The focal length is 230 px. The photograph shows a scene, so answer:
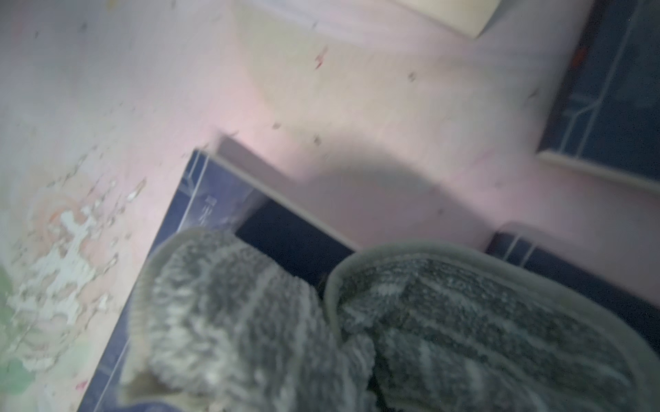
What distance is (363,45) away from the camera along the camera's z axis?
10.3cm

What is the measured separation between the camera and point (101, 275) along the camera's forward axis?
0.133m

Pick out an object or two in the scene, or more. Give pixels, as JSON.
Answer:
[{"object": "grey cloth", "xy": [228, 303]}]

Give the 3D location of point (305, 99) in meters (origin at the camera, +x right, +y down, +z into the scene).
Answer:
(-0.011, -0.048, 0.109)

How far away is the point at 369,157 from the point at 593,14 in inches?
3.65

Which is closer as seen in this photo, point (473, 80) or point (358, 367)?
point (358, 367)

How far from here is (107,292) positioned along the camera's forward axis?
13.2 centimetres

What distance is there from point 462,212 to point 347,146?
55mm

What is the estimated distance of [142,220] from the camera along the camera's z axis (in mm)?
127

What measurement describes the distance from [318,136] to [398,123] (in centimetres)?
3.6

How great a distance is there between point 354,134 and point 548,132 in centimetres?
7.3

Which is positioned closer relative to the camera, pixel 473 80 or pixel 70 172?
pixel 473 80

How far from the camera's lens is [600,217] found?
0.088 metres

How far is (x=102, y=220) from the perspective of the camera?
13.2 cm

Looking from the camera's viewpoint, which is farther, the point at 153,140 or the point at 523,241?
the point at 153,140

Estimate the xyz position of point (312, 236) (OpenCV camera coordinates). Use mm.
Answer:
(-7, 11, 100)

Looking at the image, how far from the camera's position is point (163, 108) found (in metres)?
0.124

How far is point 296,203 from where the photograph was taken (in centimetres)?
11.0
